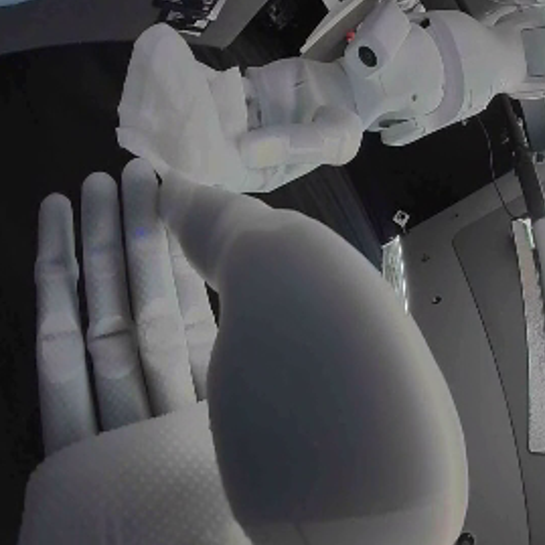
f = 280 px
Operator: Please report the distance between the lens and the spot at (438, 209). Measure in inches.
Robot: 104.8 in.
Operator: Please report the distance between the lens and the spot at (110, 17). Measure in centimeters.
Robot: 30.0 cm.
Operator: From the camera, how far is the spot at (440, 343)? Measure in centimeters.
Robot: 160.7 cm.
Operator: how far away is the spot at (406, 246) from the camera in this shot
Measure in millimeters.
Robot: 2653 mm.
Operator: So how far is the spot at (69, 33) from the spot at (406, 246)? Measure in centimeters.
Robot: 292.5 cm.
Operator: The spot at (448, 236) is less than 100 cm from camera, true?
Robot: Nope.
